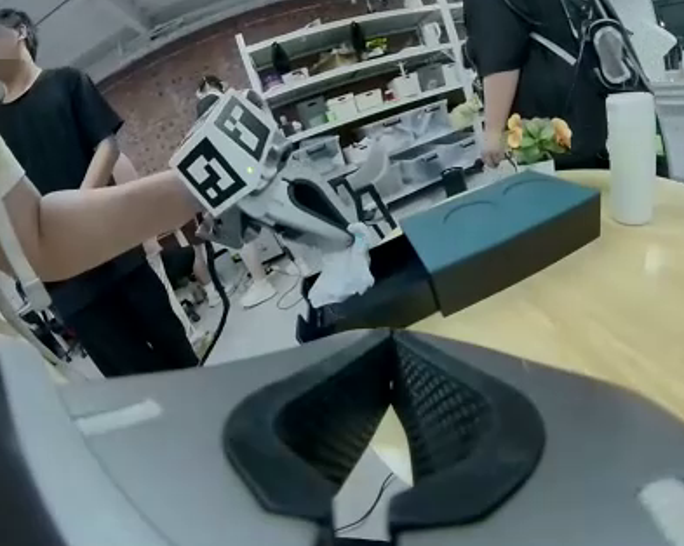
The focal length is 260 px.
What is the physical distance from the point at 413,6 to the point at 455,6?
47.6 cm

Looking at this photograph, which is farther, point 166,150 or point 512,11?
point 166,150

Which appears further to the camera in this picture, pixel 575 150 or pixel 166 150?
pixel 166 150

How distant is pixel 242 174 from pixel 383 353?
0.580 feet

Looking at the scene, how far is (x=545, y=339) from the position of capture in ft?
0.666

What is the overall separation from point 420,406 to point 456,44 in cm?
299.4

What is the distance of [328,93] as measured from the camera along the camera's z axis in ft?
7.001

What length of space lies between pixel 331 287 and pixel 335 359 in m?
0.207

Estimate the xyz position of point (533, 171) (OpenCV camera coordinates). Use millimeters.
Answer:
(300, -149, 321)

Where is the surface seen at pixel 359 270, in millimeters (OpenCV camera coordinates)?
(18, -2, 285)

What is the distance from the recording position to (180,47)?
2.008 m

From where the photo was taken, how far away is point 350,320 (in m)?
0.290

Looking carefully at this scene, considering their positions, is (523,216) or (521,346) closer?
(521,346)

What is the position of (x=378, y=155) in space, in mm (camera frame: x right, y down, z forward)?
(202, -688, 1428)

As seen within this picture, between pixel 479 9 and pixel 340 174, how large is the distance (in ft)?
6.070

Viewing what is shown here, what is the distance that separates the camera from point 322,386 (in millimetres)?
80

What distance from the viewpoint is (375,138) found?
6.904 feet

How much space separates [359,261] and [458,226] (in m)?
0.131

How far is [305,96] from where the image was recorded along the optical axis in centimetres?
212.9

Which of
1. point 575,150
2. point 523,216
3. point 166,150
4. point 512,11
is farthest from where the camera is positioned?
point 166,150

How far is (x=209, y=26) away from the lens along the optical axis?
6.333 ft

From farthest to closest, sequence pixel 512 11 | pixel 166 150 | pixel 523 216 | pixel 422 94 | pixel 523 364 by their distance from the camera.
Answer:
pixel 166 150
pixel 422 94
pixel 512 11
pixel 523 216
pixel 523 364

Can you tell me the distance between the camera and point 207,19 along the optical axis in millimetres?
1840
